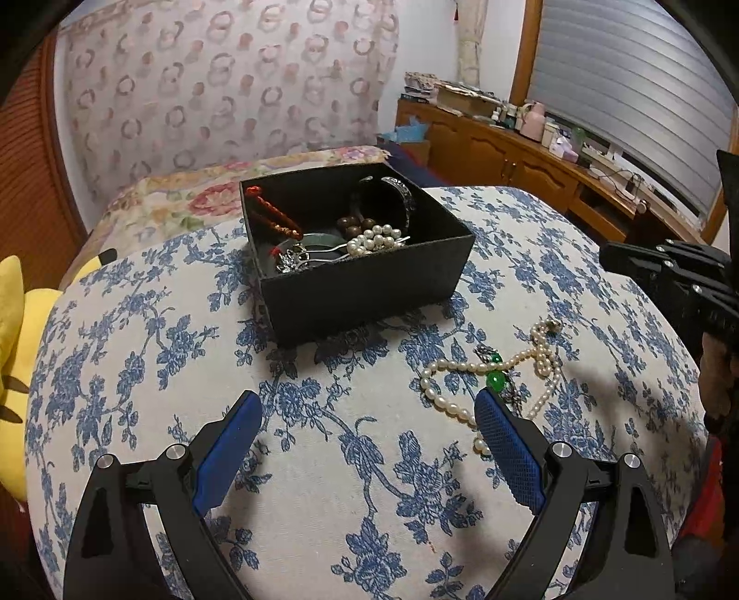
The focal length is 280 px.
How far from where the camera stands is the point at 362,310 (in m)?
0.17

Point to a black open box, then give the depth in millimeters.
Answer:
[369, 281], 149 millimeters

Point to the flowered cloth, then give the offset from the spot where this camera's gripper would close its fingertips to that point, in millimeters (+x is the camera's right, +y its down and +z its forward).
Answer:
[324,462], offset (-21, 36, -8)

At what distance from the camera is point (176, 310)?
173mm

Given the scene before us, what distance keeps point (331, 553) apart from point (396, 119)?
2.43 metres

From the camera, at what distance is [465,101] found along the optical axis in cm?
126.8

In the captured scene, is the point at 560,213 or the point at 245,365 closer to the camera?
the point at 245,365

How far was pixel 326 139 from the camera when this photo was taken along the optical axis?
5.810 feet

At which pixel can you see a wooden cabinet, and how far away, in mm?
(531, 161), 1082 mm

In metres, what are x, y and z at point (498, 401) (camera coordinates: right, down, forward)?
(0.049, 0.033, 0.096)

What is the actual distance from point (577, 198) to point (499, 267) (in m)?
1.18

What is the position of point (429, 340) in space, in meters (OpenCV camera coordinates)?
(0.038, 0.017, 0.177)

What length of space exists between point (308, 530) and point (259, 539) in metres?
0.02

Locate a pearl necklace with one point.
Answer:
(465, 367)

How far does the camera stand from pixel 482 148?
130.9cm

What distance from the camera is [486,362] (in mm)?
169

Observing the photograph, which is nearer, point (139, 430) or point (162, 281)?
point (139, 430)

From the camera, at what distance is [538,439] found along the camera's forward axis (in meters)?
0.07

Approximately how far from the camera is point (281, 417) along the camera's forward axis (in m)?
0.14

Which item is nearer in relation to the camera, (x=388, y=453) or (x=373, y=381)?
(x=388, y=453)

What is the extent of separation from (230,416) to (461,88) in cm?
190.4
